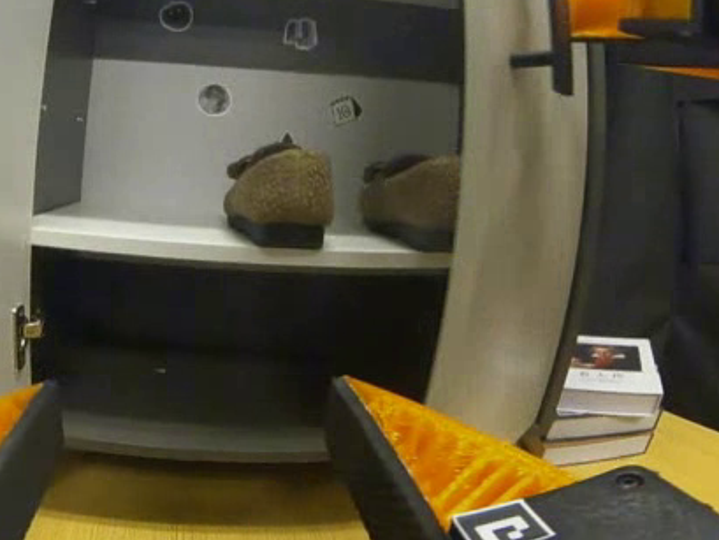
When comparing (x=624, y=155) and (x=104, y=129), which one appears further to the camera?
(x=624, y=155)

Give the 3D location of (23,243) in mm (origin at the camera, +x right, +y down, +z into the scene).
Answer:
(-261, -13, 386)

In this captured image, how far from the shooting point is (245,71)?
0.67 metres

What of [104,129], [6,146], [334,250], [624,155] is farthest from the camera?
[624,155]

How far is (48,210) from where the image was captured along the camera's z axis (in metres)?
0.51

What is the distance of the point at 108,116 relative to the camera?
2.108ft

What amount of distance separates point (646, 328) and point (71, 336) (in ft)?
4.39

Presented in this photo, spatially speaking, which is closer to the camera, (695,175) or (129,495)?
(129,495)

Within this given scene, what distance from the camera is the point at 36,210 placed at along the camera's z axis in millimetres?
458

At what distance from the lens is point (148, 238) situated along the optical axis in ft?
1.35

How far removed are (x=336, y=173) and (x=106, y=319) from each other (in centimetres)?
37.5

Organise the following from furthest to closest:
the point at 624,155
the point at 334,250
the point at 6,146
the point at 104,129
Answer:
the point at 624,155 → the point at 104,129 → the point at 334,250 → the point at 6,146

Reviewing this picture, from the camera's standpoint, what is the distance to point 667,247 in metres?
1.30

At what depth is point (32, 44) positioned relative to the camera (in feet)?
1.10

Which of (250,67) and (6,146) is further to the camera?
(250,67)

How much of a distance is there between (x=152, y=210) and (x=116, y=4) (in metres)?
0.32

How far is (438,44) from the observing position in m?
0.72

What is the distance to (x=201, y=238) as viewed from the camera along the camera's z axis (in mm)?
446

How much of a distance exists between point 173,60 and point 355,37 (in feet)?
0.82

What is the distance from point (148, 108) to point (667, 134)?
3.878ft

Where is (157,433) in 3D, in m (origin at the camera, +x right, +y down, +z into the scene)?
(-0.161, 0.167, 0.446)

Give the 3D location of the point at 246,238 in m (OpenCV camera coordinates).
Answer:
(-0.096, -0.030, 0.473)

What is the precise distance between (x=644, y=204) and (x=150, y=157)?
3.685ft
